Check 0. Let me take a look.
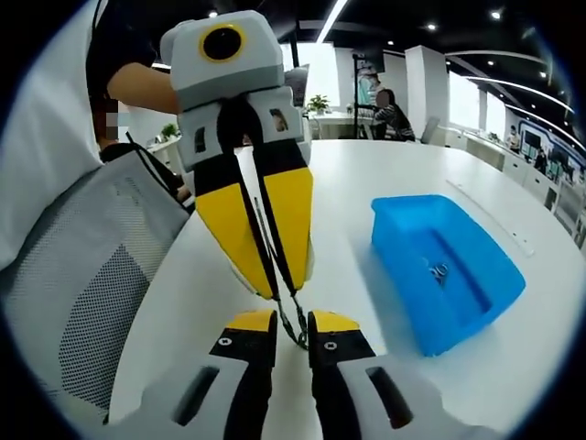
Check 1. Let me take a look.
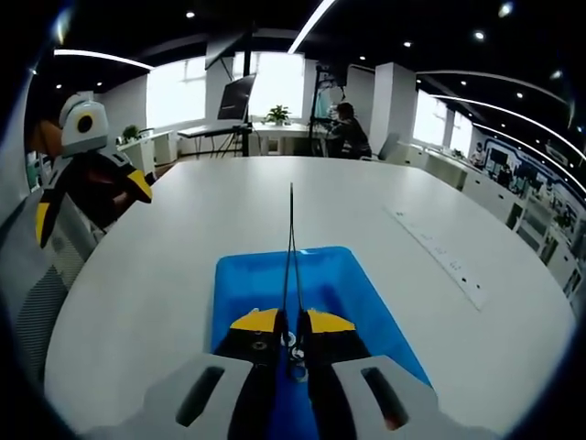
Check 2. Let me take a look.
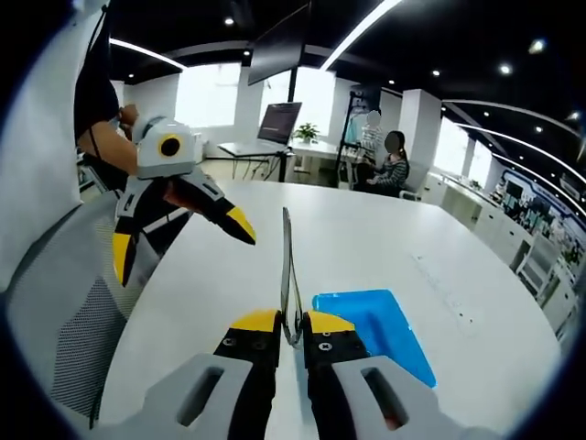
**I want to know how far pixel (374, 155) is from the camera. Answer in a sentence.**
The depth of pixel (374, 155) is 217.5 centimetres.

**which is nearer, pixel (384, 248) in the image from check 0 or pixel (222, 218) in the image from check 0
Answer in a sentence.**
Between pixel (222, 218) in the image from check 0 and pixel (384, 248) in the image from check 0, the nearer to the camera turns out to be pixel (222, 218) in the image from check 0.

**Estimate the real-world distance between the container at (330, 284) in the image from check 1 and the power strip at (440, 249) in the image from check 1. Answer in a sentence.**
The real-world distance between the container at (330, 284) in the image from check 1 and the power strip at (440, 249) in the image from check 1 is approximately 23.1 centimetres.

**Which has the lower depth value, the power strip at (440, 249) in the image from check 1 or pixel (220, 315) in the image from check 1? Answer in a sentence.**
Of the power strip at (440, 249) in the image from check 1 and pixel (220, 315) in the image from check 1, the lower depth value goes to pixel (220, 315) in the image from check 1.

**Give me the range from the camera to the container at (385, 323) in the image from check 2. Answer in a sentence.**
Measured from the camera, the container at (385, 323) in the image from check 2 is 23.4 centimetres away.

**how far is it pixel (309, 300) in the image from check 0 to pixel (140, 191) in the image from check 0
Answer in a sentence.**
Pixel (309, 300) in the image from check 0 and pixel (140, 191) in the image from check 0 are 28.6 centimetres apart.

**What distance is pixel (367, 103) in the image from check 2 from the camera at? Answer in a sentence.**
The scene depth at pixel (367, 103) in the image from check 2 is 151.6 centimetres.

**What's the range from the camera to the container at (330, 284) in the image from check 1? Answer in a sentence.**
The container at (330, 284) in the image from check 1 is at a depth of 19.1 centimetres.

